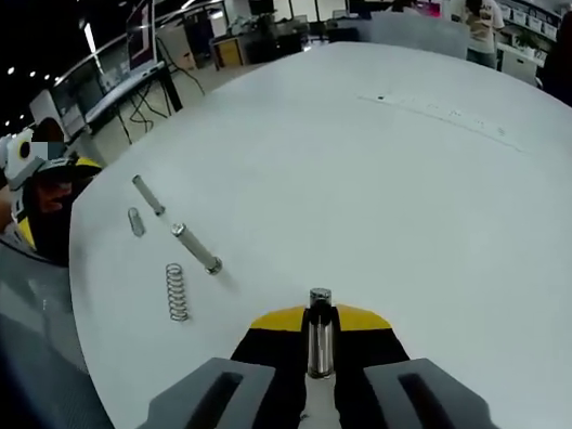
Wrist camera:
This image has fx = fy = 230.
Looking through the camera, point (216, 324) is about 0.159 metres away.
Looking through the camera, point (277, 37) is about 4.024 metres away.
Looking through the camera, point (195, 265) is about 0.201 metres away.
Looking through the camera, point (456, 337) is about 0.106 metres away.
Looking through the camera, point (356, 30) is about 3.240 metres away.
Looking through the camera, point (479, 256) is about 0.135 metres away.
